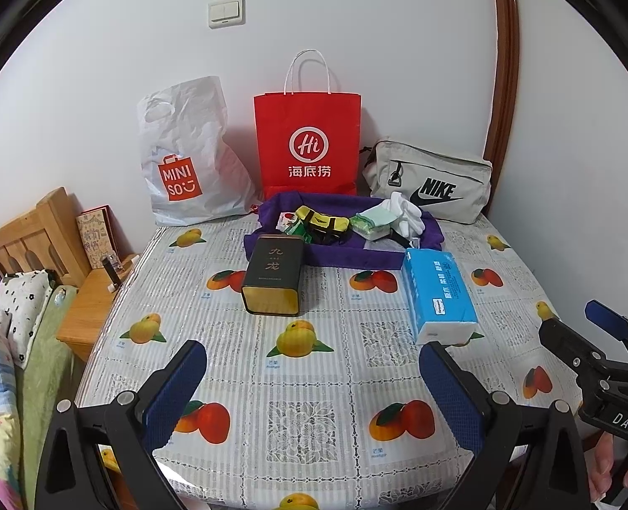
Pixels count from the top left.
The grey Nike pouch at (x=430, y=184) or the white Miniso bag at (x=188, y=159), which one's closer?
the white Miniso bag
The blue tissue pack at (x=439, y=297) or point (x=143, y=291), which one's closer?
the blue tissue pack at (x=439, y=297)
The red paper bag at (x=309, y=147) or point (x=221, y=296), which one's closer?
point (x=221, y=296)
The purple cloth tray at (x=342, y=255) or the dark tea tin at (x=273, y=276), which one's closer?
the dark tea tin
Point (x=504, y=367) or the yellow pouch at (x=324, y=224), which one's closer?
point (x=504, y=367)
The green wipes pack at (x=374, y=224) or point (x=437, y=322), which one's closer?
point (x=437, y=322)
